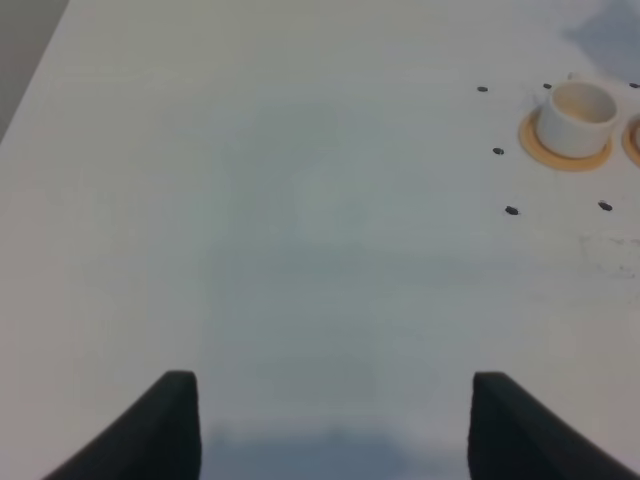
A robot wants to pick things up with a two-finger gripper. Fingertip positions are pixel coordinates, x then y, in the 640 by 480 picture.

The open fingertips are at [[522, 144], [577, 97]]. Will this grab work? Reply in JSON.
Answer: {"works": true}

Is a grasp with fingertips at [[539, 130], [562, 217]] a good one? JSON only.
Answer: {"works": false, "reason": "finger_hits_object"}

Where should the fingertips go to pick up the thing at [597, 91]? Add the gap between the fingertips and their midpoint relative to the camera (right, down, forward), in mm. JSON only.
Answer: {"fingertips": [[523, 116], [622, 146]], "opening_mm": 72, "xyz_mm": [179, -81, 445]}

